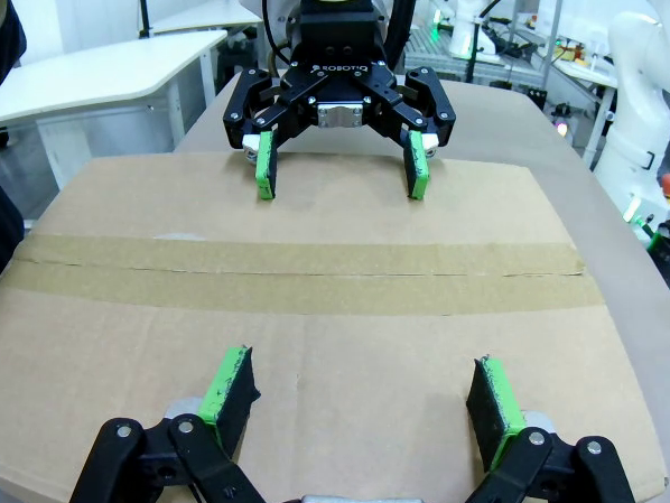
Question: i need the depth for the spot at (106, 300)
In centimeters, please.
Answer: about 17.4 cm

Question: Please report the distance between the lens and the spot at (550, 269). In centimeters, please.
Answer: about 19.9 cm

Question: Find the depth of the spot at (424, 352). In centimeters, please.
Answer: about 15.8 cm

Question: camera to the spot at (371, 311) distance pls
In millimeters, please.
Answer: about 173 mm

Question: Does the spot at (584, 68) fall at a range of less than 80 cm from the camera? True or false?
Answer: false

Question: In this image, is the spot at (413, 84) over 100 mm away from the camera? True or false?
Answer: true

